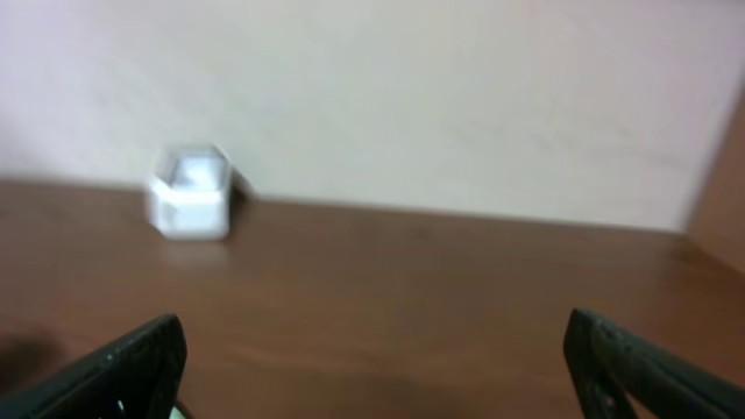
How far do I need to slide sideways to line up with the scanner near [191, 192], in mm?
Estimate: 223 millimetres to the left.
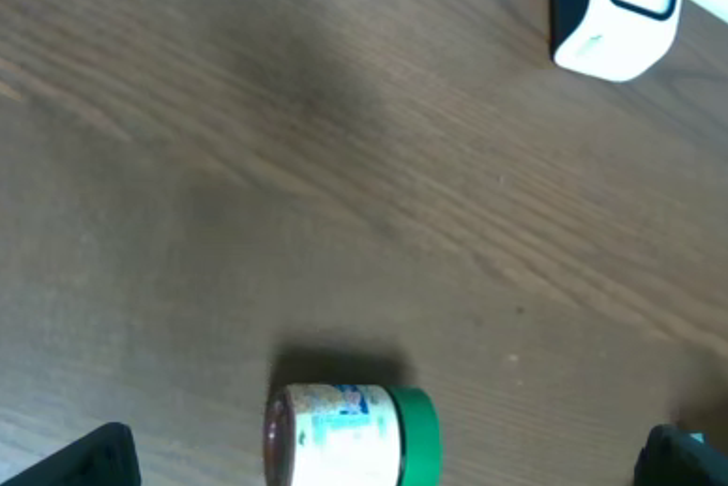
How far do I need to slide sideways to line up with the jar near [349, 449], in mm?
Estimate: 17 millimetres to the left.
